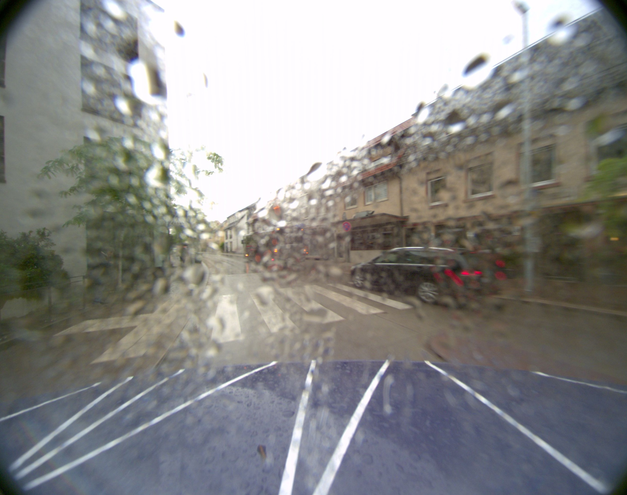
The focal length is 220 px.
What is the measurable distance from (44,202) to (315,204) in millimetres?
17312

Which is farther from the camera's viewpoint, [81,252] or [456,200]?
[456,200]

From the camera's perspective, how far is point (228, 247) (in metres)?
53.8

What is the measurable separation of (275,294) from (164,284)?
6.22 meters

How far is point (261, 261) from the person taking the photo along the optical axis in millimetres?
18529

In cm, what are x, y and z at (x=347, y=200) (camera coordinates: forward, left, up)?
(1855, -280, 412)

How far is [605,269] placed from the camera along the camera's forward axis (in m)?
7.18

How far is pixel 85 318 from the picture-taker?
540 cm

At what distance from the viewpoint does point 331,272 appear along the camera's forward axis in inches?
536

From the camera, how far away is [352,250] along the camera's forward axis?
17.0 m

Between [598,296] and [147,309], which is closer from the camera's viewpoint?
[147,309]

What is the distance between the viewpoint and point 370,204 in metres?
16.3

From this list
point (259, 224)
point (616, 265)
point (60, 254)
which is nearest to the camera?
point (616, 265)

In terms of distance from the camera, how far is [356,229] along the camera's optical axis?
16.4 meters

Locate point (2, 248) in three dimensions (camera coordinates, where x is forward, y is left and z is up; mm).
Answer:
(5456, 7736, 49)

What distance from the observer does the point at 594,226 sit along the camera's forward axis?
24.5ft

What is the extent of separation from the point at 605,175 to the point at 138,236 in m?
19.1

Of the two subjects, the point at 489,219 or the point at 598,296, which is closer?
the point at 598,296

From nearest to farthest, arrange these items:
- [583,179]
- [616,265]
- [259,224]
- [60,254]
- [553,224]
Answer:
[616,265], [583,179], [60,254], [553,224], [259,224]

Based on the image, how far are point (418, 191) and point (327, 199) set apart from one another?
8999 millimetres

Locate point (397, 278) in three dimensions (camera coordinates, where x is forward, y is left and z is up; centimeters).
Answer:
(635, -239, -82)

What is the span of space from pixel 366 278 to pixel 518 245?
6.89 m

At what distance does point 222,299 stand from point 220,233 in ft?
194
